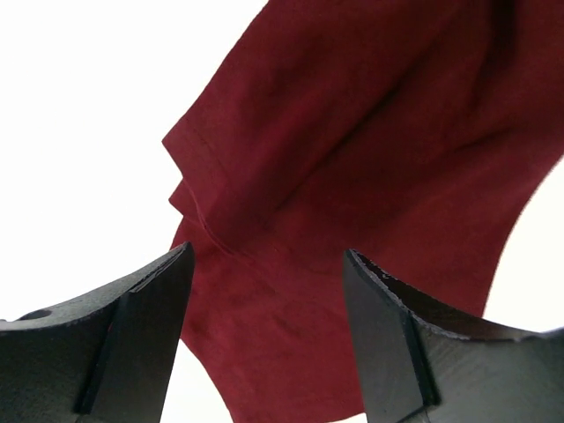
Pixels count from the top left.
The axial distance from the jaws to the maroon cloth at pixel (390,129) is 1.9 in.
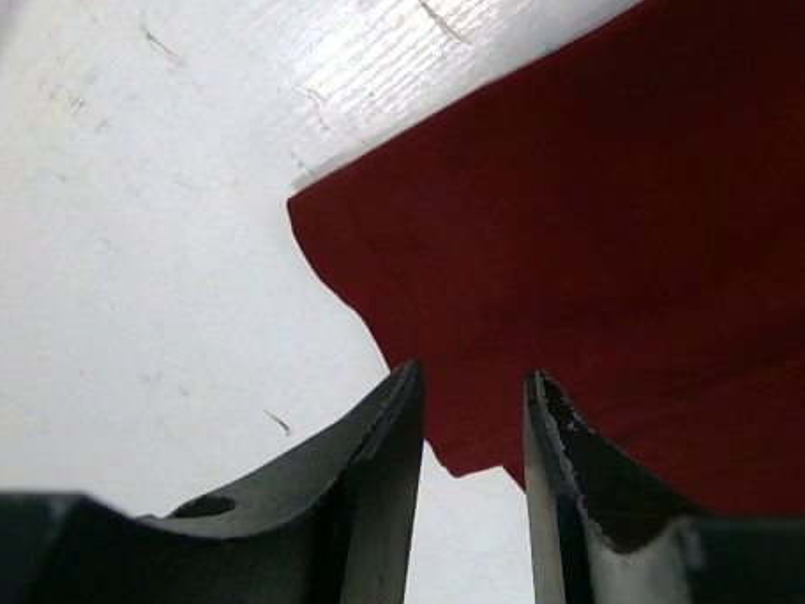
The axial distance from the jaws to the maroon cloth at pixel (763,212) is 2.9 in.
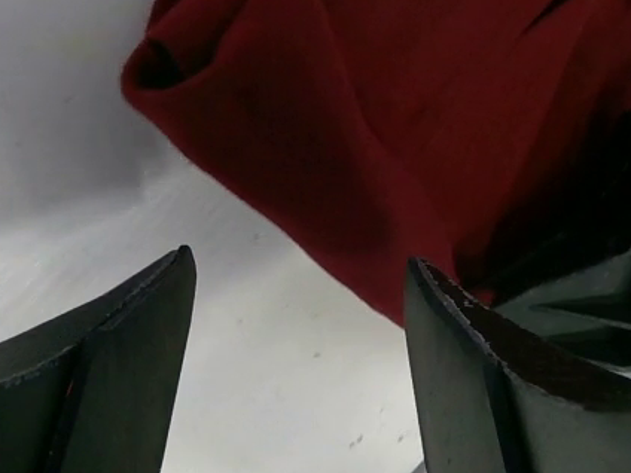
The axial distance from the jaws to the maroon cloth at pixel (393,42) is 3.0 in.
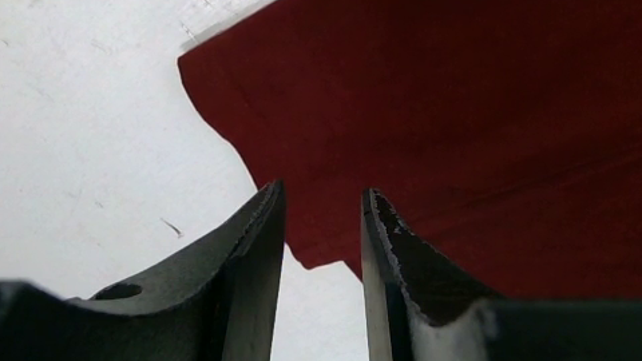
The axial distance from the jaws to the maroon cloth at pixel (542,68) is 2.9 in.
